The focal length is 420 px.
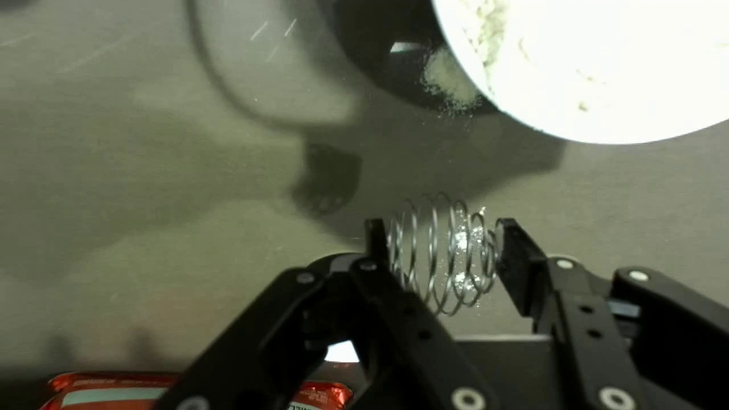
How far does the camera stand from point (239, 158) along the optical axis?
0.260 meters

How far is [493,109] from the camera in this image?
23.9 centimetres

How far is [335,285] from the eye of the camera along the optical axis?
12.5 centimetres

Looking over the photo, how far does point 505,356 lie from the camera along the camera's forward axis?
0.091 m

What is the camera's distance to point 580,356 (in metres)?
0.080

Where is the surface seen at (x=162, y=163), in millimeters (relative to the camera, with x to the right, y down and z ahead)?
(-129, -27, 263)

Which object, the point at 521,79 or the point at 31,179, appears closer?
the point at 521,79

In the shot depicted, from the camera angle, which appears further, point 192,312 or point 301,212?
point 192,312

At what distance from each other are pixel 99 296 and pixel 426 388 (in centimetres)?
34.9

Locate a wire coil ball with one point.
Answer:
(436,259)

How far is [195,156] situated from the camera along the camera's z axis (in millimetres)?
260

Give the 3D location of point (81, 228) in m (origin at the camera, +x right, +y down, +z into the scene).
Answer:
(-0.201, 0.016, 0.294)

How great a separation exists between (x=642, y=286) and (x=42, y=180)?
12.94 inches

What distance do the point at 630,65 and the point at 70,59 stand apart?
0.279 metres

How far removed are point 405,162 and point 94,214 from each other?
0.215m

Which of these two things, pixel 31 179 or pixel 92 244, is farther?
pixel 92 244

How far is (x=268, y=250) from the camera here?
1.000 feet

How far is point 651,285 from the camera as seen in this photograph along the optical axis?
0.374 feet
